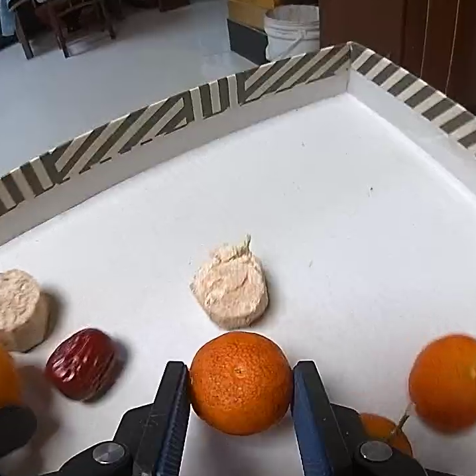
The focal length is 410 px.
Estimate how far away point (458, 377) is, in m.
0.110
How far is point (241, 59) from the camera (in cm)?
206.2
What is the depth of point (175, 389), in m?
0.104
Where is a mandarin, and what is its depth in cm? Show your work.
Pixel: (240, 382)
Endpoints: (238, 330), (244, 436)
Span in pixels = √((244 − 238)² + (436 − 330)²) = 106 px
Actual span ≈ 3.0 cm
Distance from the camera = focal length × actual span / span in pixels = 410 × 3.0 / 106 = 11.6 cm
